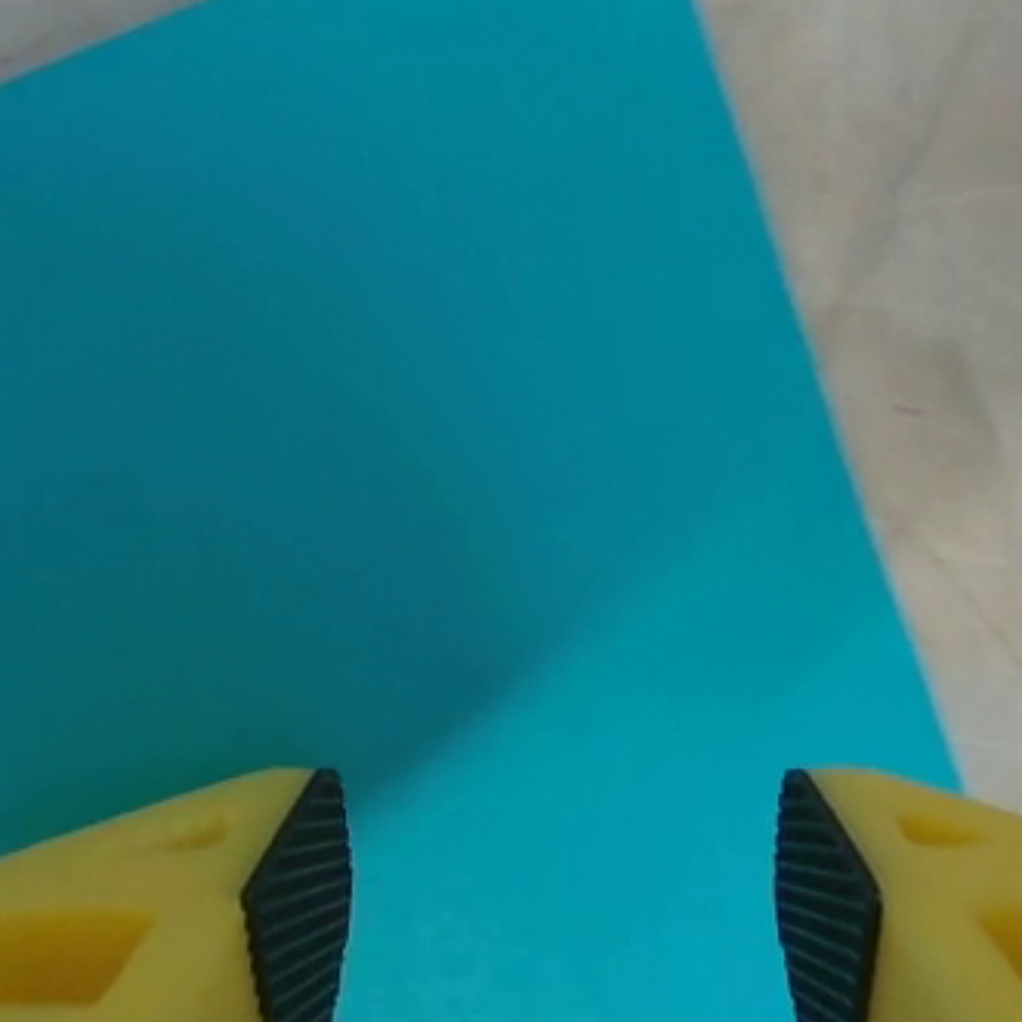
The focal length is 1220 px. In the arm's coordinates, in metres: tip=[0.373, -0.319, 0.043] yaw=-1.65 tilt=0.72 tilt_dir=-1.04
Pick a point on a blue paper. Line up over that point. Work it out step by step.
Blue paper: at (304, 381)
Going straight down, the gripper lands at: (424, 747)
Offset right in the image ≈ -0.011 m
Offset up in the image ≈ 0.034 m
Image right, in the arm's axes = (cos(yaw), sin(yaw)) = (cos(-1.65), sin(-1.65)) = (-0.079, -0.997)
Image up, in the arm's axes = (-sin(yaw), cos(yaw)) = (0.997, -0.079)
Move = offset right * image right + offset up * image up = -0.011 * (-0.079, -0.997) + 0.034 * (0.997, -0.079) = (0.035, 0.008) m
Target = tip + move = (0.373, -0.319) + (0.035, 0.008) = (0.408, -0.311) m
Length of the move = sqrt(0.035^2 + 0.008^2) = 0.036 m
Lined up already (within 0.02 m)? 0.036 >= 0.02, so no
